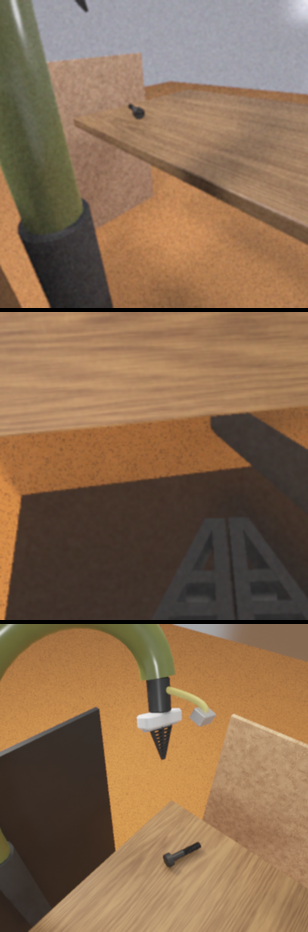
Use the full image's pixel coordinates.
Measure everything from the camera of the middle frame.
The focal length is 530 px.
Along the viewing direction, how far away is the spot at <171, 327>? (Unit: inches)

Maybe 15.9 in.

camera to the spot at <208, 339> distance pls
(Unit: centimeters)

About 41.2 cm from the camera.

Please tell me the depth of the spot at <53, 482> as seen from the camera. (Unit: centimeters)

Close to 128.7 cm.

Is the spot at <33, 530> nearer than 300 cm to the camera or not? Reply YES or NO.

YES

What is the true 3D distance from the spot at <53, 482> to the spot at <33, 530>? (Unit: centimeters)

It comes to 21.7 cm.

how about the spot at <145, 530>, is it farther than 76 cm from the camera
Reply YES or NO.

YES

